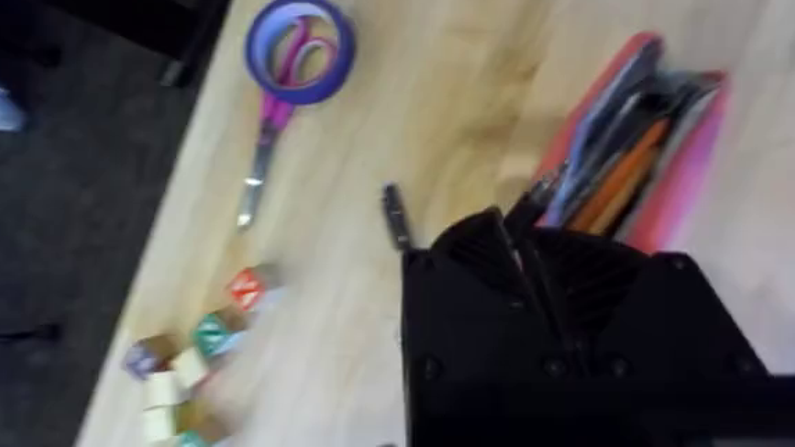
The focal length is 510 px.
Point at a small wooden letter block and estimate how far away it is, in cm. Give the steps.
Position in the image: (153, 350)
Endpoints: (142, 340), (157, 370)
Apparent size = sqrt((157 - 142)^2 + (370 - 340)^2) = 34 px
True size: about 3.2 cm
Distance = focal length * true size / apparent size = 510 * 3.2 / 34 = 48.0 cm
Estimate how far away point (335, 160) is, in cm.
46.8
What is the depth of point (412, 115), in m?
0.448
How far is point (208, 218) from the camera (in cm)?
50.6
